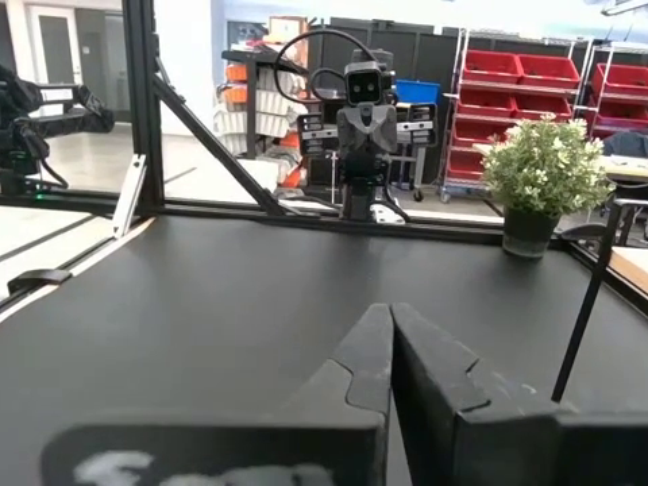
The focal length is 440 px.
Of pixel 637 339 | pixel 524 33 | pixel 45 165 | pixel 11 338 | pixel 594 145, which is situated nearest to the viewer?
pixel 11 338

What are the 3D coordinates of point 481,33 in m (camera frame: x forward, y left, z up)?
(4.203, -1.547, 2.062)

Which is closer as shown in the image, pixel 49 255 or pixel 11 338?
pixel 11 338

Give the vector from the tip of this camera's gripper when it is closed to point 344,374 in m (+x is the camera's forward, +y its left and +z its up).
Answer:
(-0.041, 0.013, -0.001)

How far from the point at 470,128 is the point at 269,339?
4503 millimetres

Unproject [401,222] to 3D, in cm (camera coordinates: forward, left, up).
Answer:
(76.6, -13.8, 3.7)

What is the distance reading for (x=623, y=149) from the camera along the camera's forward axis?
295.6cm

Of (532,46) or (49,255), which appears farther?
(532,46)

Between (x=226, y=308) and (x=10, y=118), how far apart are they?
1.796 ft

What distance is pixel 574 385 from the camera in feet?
1.26

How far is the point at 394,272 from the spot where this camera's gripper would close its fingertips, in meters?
0.50

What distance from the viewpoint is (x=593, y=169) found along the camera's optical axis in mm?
589

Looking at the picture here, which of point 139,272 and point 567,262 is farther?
point 567,262

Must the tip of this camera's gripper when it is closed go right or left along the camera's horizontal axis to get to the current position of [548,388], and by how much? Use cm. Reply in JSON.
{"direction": "right", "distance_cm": 18.6}

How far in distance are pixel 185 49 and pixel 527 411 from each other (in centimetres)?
475.6

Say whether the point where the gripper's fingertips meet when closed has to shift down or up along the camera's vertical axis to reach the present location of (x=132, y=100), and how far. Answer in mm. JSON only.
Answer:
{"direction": "up", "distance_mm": 247}

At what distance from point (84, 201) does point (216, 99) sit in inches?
87.25

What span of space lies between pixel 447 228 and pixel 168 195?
516 mm

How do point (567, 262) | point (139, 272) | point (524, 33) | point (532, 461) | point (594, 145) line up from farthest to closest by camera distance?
point (524, 33)
point (567, 262)
point (594, 145)
point (139, 272)
point (532, 461)

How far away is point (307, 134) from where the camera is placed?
0.60 metres

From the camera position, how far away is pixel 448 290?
55.6 centimetres

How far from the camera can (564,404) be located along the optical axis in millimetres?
359

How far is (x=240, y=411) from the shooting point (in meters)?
0.34

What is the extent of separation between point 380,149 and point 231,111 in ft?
7.95

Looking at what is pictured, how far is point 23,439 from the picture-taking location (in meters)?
0.30

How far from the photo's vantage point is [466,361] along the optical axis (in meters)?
0.07

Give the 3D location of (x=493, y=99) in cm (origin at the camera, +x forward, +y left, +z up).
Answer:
(433.2, -171.7, 145.5)
